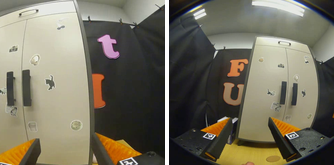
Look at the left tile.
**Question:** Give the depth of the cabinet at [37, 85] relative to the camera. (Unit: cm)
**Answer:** 38.6

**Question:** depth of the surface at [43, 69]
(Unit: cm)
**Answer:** 39.5

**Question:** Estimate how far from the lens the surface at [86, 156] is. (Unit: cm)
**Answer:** 37.3

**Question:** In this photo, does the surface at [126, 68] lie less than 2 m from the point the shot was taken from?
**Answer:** Yes

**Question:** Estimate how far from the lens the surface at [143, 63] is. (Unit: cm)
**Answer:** 96.9

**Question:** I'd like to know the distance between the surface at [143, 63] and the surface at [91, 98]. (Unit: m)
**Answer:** 0.879

